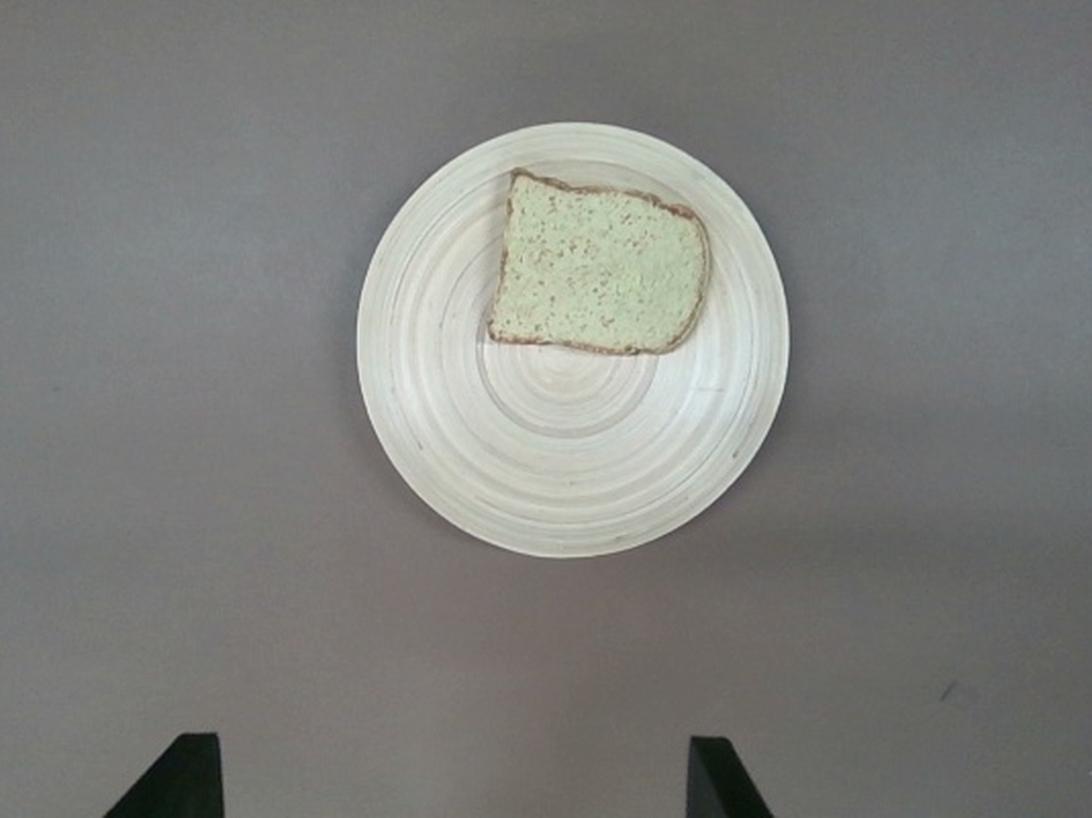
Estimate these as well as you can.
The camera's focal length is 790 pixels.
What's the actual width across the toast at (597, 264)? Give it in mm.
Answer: 140
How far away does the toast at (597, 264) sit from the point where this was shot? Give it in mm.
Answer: 546
